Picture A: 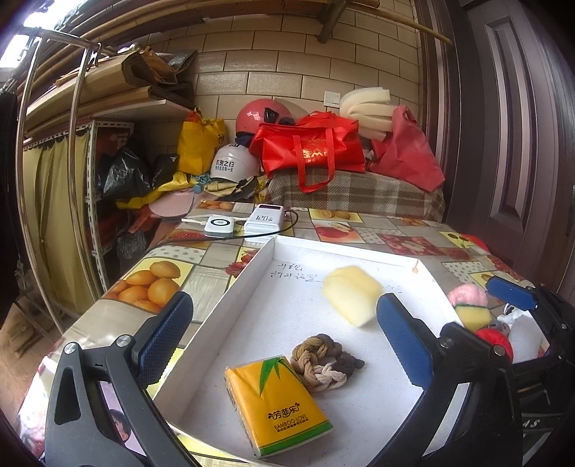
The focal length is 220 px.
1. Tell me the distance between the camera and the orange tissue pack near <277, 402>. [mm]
About 114 millimeters from the camera.
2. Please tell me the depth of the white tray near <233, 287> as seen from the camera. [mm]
Its depth is about 222 millimeters.
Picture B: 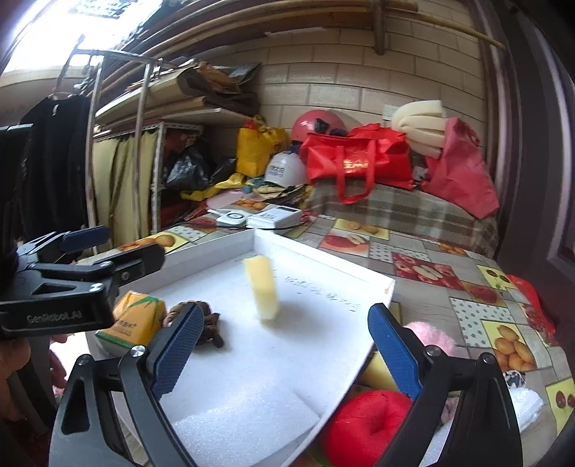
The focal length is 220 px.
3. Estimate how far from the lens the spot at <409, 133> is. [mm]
About 661 millimeters.
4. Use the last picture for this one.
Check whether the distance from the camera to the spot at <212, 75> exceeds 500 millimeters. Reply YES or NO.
YES
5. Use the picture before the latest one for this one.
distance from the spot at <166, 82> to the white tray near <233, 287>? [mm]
approx 979 millimeters
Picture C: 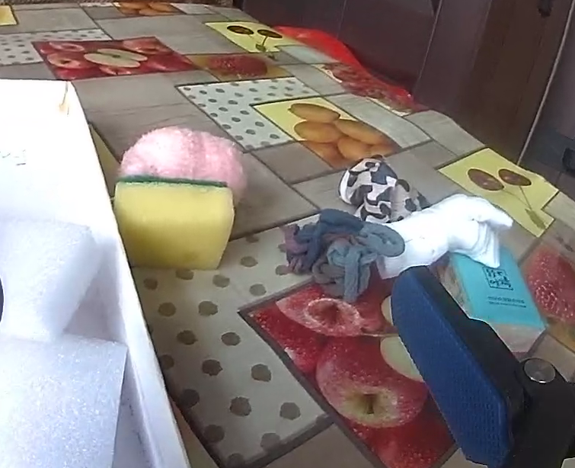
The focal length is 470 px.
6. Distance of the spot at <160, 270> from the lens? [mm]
Roughly 238 millimeters from the viewpoint.
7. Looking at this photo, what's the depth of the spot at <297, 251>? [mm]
Close to 252 millimeters.
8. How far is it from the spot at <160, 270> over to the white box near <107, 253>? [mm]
The distance is about 55 millimeters.
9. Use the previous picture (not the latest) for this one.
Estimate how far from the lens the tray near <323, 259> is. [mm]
Estimated at 318 millimeters.
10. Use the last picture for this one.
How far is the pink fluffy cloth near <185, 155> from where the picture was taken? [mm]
Its depth is about 235 millimeters.
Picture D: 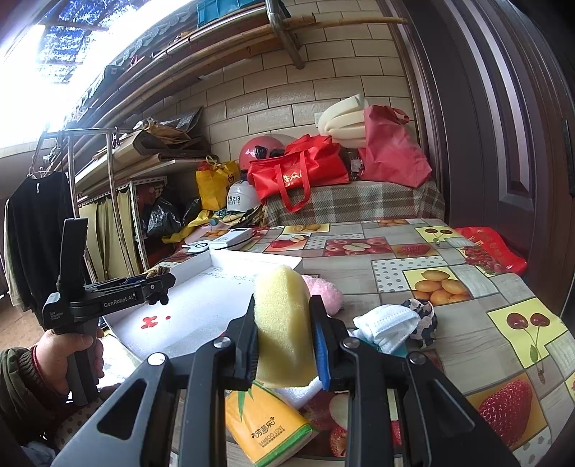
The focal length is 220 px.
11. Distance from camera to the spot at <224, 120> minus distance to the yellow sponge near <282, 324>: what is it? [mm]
It's 1104 millimeters deeper.
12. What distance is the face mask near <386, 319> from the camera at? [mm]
Approximately 171 millimeters.
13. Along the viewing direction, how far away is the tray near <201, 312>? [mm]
Estimated at 326 millimeters.
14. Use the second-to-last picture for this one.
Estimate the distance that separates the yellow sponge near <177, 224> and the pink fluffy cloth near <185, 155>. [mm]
Roughly 40 millimeters.
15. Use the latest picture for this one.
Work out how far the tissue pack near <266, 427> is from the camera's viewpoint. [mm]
Roughly 117 millimeters from the viewpoint.
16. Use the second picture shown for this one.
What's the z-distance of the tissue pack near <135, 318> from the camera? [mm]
It's 164 millimeters away.
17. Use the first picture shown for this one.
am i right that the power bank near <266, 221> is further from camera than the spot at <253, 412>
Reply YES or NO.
YES
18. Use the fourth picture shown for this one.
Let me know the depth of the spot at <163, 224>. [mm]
The camera is 1081 millimeters from the spot at <163, 224>.
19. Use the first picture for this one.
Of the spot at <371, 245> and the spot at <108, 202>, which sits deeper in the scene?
Probably the spot at <108, 202>.
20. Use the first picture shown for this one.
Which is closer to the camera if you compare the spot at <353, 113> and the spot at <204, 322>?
The spot at <204, 322>, by the look of it.
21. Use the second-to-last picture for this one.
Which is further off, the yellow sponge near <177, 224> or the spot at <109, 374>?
The yellow sponge near <177, 224> is the more distant one.
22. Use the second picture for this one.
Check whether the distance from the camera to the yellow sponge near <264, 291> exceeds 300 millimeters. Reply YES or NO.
NO
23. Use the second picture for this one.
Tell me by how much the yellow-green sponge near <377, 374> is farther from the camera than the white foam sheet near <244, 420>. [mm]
About 35 millimeters further away.
